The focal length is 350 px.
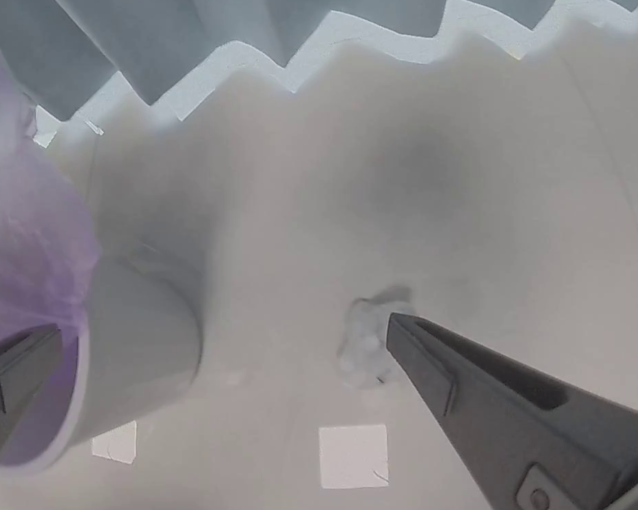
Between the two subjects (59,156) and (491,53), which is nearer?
(491,53)

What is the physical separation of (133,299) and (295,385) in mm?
217

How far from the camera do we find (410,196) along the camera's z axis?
1.482 ft

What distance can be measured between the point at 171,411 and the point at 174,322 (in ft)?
0.48

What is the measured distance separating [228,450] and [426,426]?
9.11 inches

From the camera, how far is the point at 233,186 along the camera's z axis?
48.4 centimetres

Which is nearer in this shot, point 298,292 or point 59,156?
point 298,292

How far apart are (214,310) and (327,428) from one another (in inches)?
7.80

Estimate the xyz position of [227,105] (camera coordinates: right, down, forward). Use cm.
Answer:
(-13.9, -23.2, 51.0)

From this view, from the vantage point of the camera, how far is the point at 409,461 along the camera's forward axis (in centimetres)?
39.9

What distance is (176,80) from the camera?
487 mm

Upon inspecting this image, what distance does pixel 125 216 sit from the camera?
49.8cm

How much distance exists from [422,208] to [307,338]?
210mm

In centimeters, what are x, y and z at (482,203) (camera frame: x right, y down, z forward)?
(20.5, -5.6, 43.8)

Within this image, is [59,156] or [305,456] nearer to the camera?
[305,456]

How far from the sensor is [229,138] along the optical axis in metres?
0.50

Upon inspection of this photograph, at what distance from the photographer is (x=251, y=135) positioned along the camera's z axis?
0.50 metres

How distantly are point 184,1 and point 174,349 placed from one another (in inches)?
17.99

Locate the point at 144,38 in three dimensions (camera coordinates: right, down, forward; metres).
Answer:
(-0.233, -0.293, 0.386)

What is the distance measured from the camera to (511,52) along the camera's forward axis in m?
0.46

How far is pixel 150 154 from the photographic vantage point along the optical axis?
51.3 cm
